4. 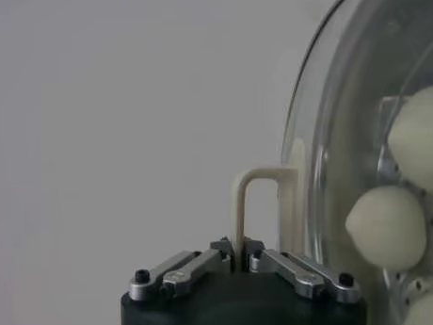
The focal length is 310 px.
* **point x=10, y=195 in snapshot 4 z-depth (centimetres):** 56.0
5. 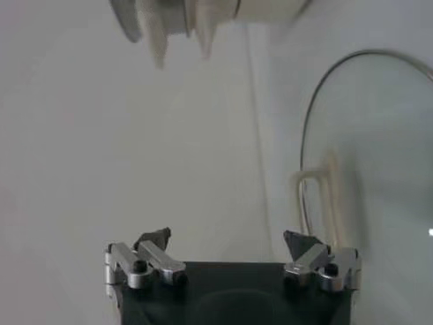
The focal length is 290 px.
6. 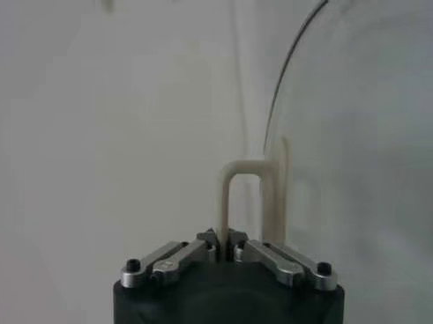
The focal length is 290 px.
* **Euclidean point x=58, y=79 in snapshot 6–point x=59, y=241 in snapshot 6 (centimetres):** 33.0
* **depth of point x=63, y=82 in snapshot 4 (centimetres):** 57.5
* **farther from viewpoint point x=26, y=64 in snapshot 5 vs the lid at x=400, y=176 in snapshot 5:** point x=26, y=64 in snapshot 5
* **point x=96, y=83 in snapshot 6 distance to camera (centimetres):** 57.3
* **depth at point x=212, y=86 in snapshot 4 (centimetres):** 56.1
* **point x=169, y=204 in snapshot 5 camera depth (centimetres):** 67.7
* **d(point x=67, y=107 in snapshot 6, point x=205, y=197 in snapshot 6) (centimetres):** 33.2
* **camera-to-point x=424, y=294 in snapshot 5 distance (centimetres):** 22.5
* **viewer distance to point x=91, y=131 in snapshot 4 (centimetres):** 56.2
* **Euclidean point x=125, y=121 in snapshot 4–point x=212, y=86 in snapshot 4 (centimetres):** 17.0
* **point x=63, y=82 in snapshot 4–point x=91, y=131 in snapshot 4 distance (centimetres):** 10.8
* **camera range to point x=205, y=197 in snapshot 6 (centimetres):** 60.3
